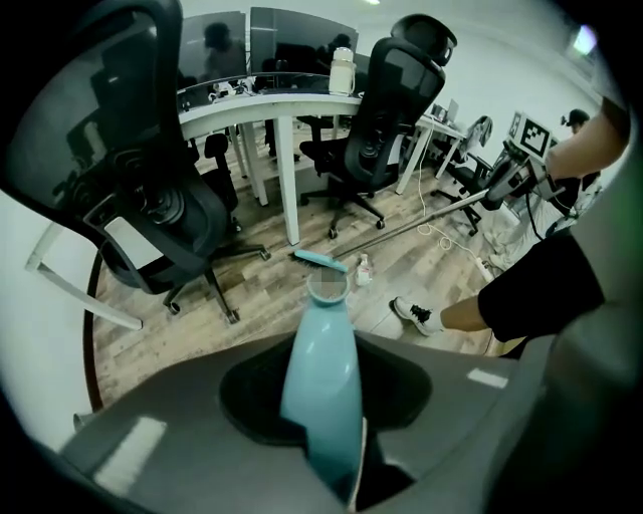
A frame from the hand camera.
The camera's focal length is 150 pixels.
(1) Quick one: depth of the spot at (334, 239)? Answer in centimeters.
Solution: It's 98.8 cm away.
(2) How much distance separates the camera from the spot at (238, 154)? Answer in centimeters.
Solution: 117.4 cm or so.
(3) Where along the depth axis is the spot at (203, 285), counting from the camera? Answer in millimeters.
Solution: That's 726 mm.
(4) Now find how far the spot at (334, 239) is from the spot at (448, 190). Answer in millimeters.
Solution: roughly 2038 mm
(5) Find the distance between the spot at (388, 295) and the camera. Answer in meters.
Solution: That's 0.792 m.
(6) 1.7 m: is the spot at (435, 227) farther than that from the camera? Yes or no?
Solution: No
